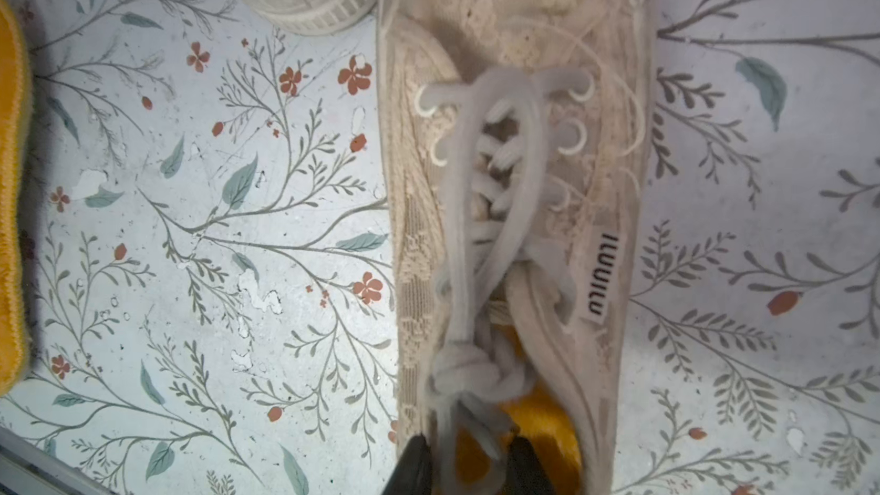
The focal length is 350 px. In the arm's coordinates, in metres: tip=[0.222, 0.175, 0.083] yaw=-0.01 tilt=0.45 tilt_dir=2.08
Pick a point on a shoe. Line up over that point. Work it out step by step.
Shoe: at (516, 38)
Going straight down, the gripper lands at: (470, 459)
Offset right in the picture ~ 0.008 m
Offset up in the picture ~ 0.113 m
Picture right, in the arm's axes = (cos(yaw), sin(yaw)) = (cos(-0.01), sin(-0.01)) = (1.000, -0.010)
Picture up, in the arm's axes = (-sin(yaw), cos(yaw)) = (0.010, 1.000)
Move = offset right * picture right + offset up * picture up = 0.008 * (1.000, -0.010) + 0.113 * (0.010, 1.000) = (0.009, 0.113) m
Target = tip + move = (0.222, 0.175) + (0.009, 0.113) = (0.231, 0.288) m
Distance to move = sqrt(0.009**2 + 0.113**2) = 0.113 m
Already lined up (within 0.02 m)? 0.113 >= 0.02, so no
